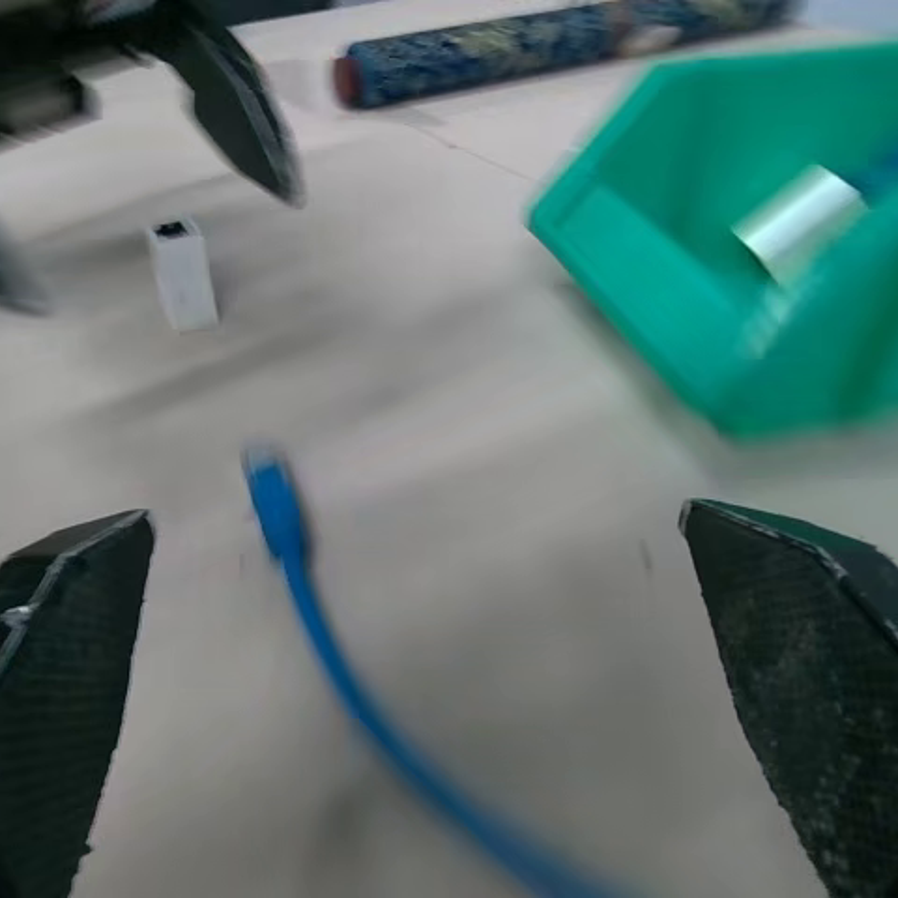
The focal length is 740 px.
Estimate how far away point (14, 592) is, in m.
0.071
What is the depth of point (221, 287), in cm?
28.5
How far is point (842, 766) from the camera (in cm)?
6.8
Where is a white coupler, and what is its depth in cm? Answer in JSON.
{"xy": [182, 274], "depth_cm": 25.4}
